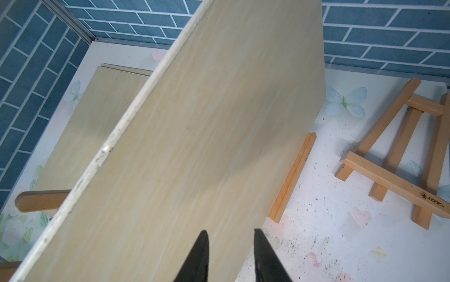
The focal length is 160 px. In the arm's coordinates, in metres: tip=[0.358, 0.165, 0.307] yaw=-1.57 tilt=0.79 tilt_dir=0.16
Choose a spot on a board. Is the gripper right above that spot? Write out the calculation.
Board: pixel (188, 169)
Where the gripper would land: (243, 216)
Offset right in the image ≈ -0.038 m
Offset up in the image ≈ 0.043 m
Image right, in the arm's axes = (cos(yaw), sin(yaw)) = (cos(-1.57), sin(-1.57)) = (0.001, -1.000)
Image up, in the arm's axes = (-sin(yaw), cos(yaw)) = (1.000, 0.001)
Move = offset right × image right + offset up × image up = -0.038 × (0.001, -1.000) + 0.043 × (1.000, 0.001) = (0.043, 0.038) m
New position = tip + move = (0.358, 0.165) + (0.043, 0.038) = (0.401, 0.203) m
Length of the move = √(0.043² + 0.038²) = 0.057 m
Lined up (within 0.02 m)? 0.057 ≥ 0.02, so no
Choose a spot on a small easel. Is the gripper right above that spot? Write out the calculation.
Small easel: pixel (357, 163)
Where the gripper would land: (243, 216)
Offset right in the image ≈ 0.227 m
Offset up in the image ≈ 0.090 m
Image right, in the arm's axes = (cos(yaw), sin(yaw)) = (cos(-1.57), sin(-1.57)) = (0.001, -1.000)
Image up, in the arm's axes = (-sin(yaw), cos(yaw)) = (1.000, 0.001)
Move = offset right × image right + offset up × image up = 0.227 × (0.001, -1.000) + 0.090 × (1.000, 0.001) = (0.090, -0.227) m
New position = tip + move = (0.358, 0.165) + (0.090, -0.227) = (0.448, -0.062) m
Length of the move = √(0.090² + (-0.227)²) = 0.244 m
Lined up (within 0.02 m)? 0.244 ≥ 0.02, so no
